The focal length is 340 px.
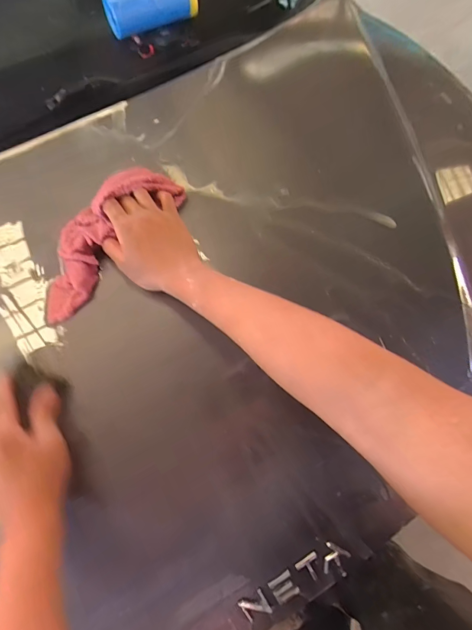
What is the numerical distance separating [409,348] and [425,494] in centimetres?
26.7

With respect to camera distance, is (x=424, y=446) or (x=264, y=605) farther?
(x=264, y=605)

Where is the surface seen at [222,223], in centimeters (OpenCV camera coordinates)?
(-2.3, -15.1, 56.4)

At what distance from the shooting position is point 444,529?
0.763 ft

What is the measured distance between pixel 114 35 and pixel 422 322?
30.06 inches

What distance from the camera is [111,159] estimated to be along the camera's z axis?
0.565 m

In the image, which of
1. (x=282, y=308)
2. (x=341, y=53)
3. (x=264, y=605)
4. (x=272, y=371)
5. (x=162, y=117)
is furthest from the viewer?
(x=341, y=53)

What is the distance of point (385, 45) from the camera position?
865 millimetres

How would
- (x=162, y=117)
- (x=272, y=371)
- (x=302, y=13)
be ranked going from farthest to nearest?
(x=302, y=13) > (x=162, y=117) > (x=272, y=371)

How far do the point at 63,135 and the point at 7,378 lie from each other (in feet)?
1.315

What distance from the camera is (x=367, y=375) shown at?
0.274 metres

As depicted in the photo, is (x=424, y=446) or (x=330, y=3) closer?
(x=424, y=446)

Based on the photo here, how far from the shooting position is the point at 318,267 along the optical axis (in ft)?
1.572

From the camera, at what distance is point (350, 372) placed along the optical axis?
0.928 feet

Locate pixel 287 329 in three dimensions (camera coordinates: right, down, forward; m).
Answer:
(0.048, 0.014, 0.318)

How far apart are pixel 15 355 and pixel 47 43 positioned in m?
0.661

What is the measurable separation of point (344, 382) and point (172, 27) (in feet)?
2.466

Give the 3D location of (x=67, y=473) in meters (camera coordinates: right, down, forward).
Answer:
(-0.185, 0.174, 0.375)

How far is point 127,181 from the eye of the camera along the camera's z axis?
451 millimetres

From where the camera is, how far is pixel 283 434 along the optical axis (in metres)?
0.418

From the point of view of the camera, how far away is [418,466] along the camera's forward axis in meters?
0.241

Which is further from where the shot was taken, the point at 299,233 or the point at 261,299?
the point at 299,233

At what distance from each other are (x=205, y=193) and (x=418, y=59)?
68.0cm
